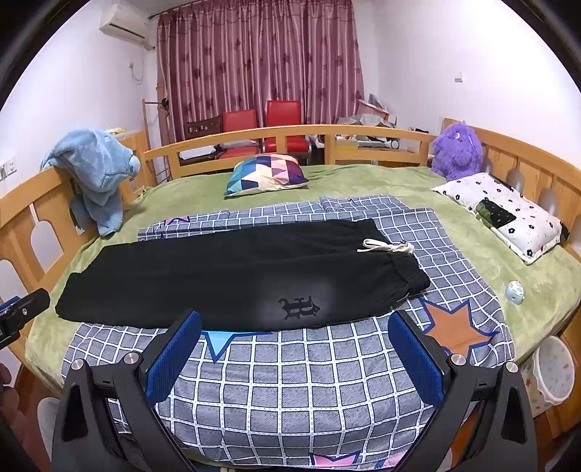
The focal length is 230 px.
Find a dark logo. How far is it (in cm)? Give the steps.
Location: (299, 307)
Endpoints: (282, 308), (317, 305)
Size in pixels = sqrt((317 - 282)^2 + (308 - 305)^2) = 35 px
True size: about 6.4 cm
Distance from the camera = focal length * true size / size in pixels = 230 * 6.4 / 35 = 42.1 cm
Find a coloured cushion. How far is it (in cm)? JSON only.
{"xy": [269, 173], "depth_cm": 95.4}
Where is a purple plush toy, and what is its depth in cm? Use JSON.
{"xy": [458, 151], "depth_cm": 93.0}
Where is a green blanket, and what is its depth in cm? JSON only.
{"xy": [363, 182], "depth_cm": 103.2}
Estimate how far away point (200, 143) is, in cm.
110.7
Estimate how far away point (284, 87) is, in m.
2.019
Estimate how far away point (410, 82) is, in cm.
144.1
